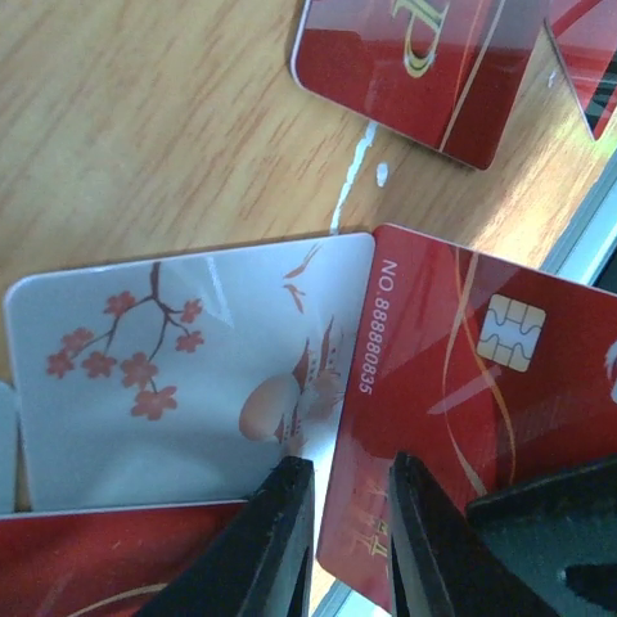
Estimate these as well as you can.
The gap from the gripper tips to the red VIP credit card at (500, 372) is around 36 mm.
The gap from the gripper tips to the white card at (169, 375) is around 45 mm.
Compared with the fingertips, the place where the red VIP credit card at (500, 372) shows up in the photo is higher.
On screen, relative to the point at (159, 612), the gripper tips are higher.
